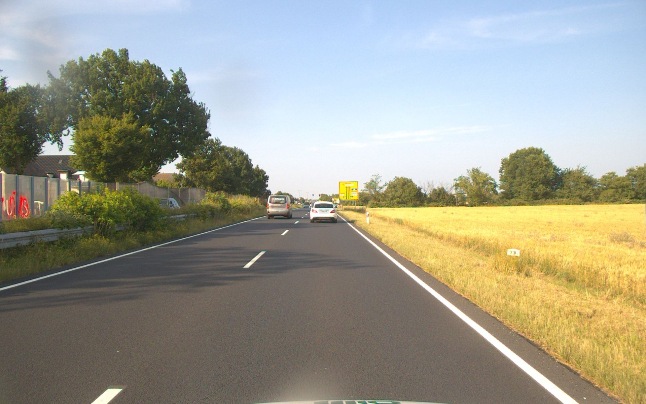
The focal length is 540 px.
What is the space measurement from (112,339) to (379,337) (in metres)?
2.93

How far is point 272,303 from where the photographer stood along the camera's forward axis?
821 centimetres

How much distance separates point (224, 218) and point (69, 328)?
3060 cm

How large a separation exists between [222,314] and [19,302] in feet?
10.6

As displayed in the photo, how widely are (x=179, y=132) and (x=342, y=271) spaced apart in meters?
65.6

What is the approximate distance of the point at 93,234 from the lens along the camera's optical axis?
1647 cm

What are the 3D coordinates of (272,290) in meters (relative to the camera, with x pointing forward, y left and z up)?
(9.27, 0.95, -1.50)

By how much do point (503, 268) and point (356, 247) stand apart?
257 inches

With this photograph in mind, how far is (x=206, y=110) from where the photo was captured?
78307 mm

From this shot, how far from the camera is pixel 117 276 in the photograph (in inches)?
421

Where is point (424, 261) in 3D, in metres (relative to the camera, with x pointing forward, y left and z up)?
(13.18, -2.32, -1.44)

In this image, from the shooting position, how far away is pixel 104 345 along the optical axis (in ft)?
18.5

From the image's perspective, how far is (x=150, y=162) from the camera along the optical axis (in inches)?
3075

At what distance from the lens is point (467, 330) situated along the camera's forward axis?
6.59m

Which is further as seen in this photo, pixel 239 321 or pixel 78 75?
pixel 78 75

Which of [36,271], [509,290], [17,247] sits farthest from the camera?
[17,247]

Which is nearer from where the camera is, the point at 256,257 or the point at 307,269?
the point at 307,269

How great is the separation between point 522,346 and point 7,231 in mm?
11264

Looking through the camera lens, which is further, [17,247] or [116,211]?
[116,211]

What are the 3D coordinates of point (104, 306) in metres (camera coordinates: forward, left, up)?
(7.76, 3.19, -1.46)

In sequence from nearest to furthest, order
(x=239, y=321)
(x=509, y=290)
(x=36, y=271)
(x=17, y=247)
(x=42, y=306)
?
(x=239, y=321) < (x=42, y=306) < (x=509, y=290) < (x=36, y=271) < (x=17, y=247)

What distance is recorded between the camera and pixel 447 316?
7221 millimetres

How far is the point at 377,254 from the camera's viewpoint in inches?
633
